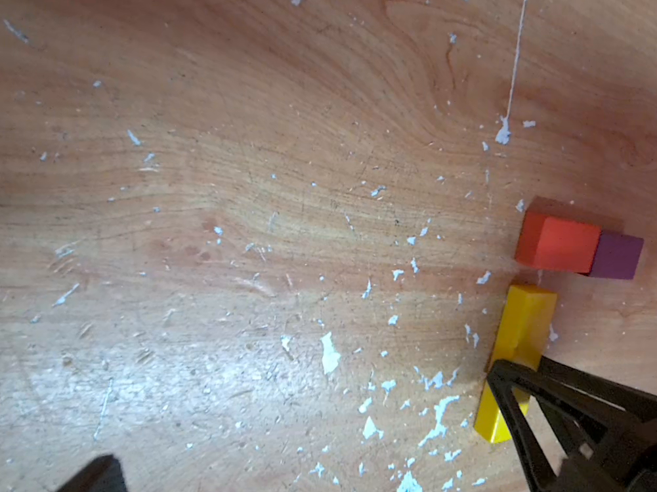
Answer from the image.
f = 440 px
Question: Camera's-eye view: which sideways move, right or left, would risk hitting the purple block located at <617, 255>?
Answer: right

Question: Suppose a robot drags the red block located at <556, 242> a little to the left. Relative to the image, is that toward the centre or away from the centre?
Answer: toward the centre

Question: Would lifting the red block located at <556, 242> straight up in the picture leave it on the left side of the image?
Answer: no

